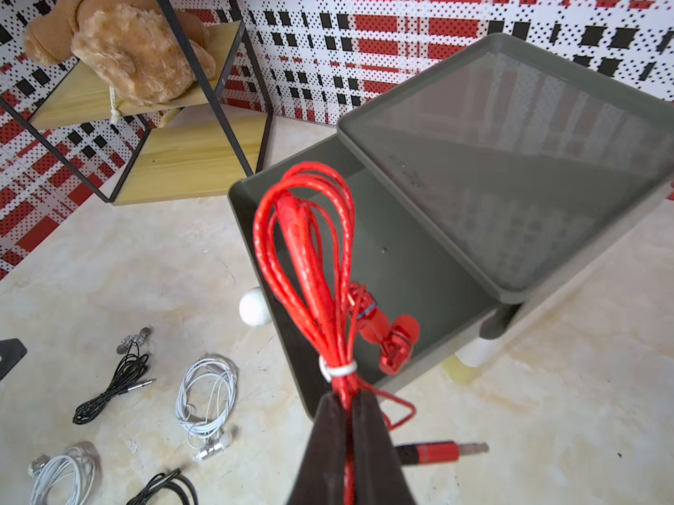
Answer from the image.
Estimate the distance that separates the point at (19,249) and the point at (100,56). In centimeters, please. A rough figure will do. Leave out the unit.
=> 50
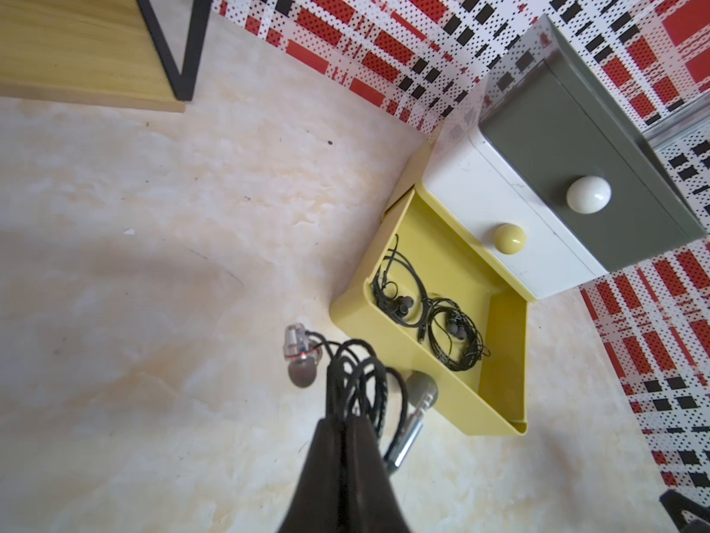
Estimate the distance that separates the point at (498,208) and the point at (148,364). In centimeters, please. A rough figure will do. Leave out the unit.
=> 32
